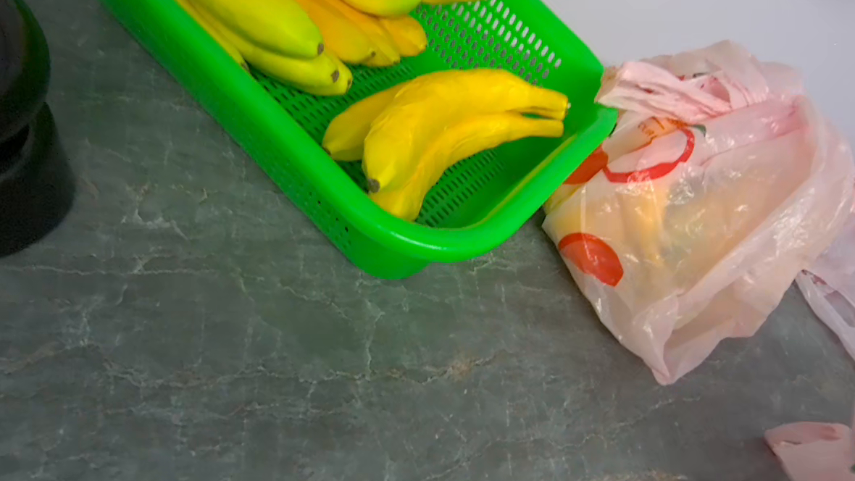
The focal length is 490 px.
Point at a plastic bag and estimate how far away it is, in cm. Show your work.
Position in the image: (688, 222)
Edge pixels: (574, 278), (813, 107)
Size in the image = √((813 - 574)² + (278 - 107)²) = 294 px
Real size ≈ 20.6 cm
Distance = focal length · real size / size in the image = 490 · 20.6 / 294 = 34.3 cm
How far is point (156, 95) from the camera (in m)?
0.329
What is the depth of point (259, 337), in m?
0.281
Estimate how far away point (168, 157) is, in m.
0.311
